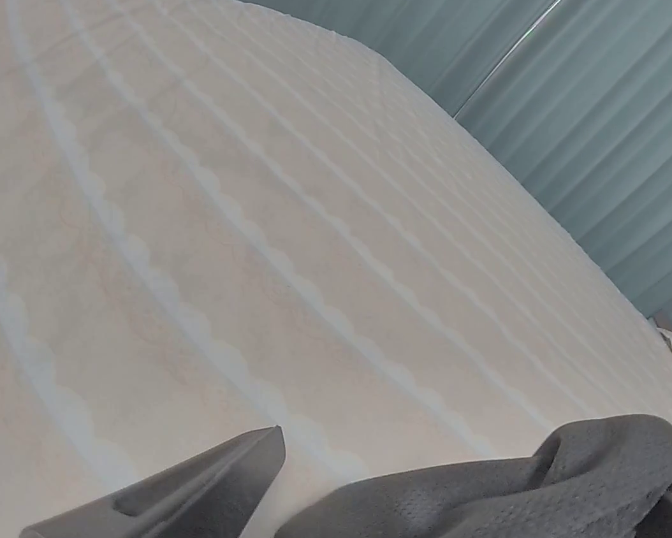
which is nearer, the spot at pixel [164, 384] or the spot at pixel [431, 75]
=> The spot at pixel [164, 384]
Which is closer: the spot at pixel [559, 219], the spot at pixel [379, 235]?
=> The spot at pixel [379, 235]
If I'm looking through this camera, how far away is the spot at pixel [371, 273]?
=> Around 27.8 cm
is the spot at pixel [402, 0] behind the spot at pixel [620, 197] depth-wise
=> Yes
